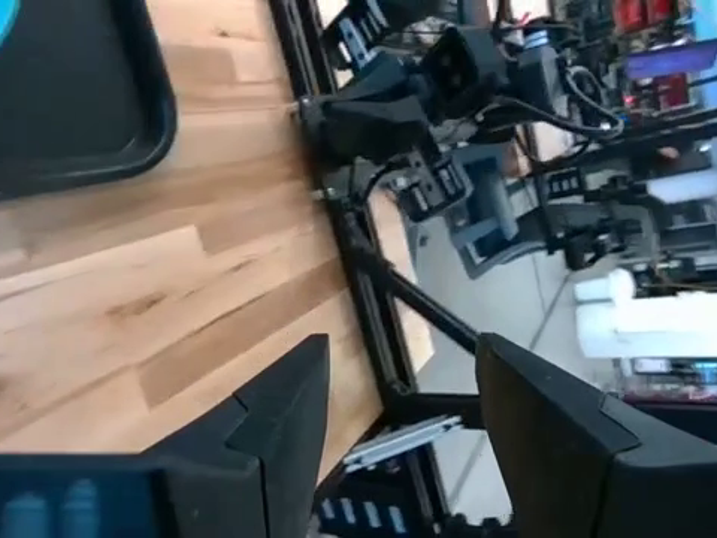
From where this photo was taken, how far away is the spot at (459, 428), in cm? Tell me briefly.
The camera sees the spot at (459, 428) at a depth of 62.2 centimetres.
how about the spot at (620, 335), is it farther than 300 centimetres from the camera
Yes.
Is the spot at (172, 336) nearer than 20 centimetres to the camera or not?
No.
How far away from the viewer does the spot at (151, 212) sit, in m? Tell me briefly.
The estimated depth of the spot at (151, 212) from the camera is 0.414 metres.
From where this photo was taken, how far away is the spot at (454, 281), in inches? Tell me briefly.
The z-distance from the camera to the spot at (454, 281) is 107.2 inches.
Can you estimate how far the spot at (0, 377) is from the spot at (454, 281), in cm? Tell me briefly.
The Euclidean distance from the spot at (454, 281) to the spot at (0, 377) measures 253.2 centimetres.
